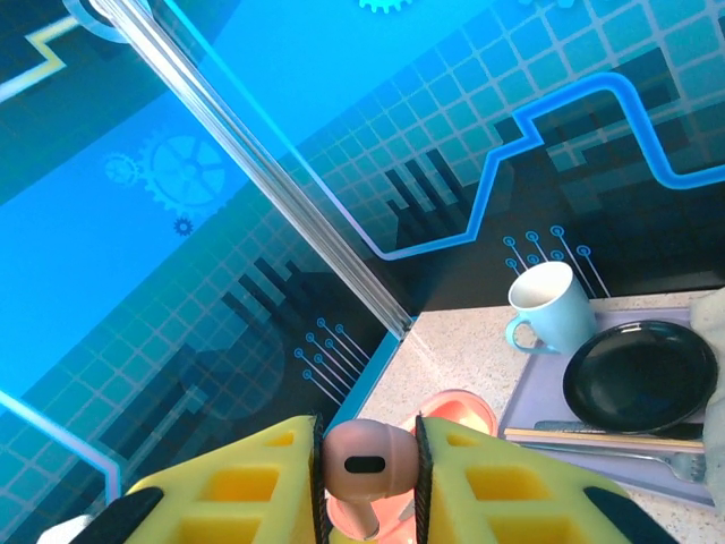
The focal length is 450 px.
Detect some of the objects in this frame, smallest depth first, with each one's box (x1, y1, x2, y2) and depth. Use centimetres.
1. metal fork: [517, 442, 706, 484], 39.0 cm
2. black knife: [534, 420, 703, 440], 41.5 cm
3. black plate: [563, 321, 718, 433], 47.1 cm
4. lavender tray: [498, 308, 714, 508], 55.4 cm
5. light blue mug: [505, 262, 597, 355], 57.1 cm

